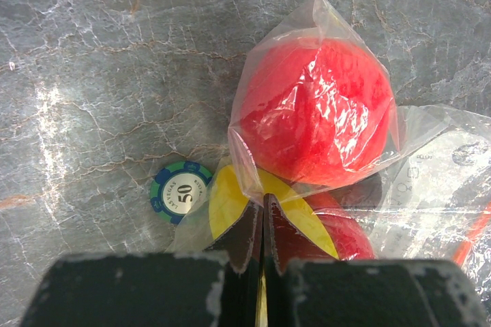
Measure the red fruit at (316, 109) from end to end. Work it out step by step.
True size ≈ 7.0 cm
Endpoints: (299, 181), (334, 39)
Size in pixels = √((334 - 299)² + (181 - 39)²) = 146 px
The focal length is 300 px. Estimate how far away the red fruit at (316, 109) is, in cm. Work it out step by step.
Distance = focal length × true size / size in pixels = 300 × 7.0 / 146 = 14.4 cm
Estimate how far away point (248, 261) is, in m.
0.07
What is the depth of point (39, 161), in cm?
14.5
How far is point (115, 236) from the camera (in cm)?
17.0
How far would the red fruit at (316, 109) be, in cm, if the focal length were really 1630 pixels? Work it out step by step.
Distance = focal length × true size / size in pixels = 1630 × 7.0 / 146 = 78.2 cm
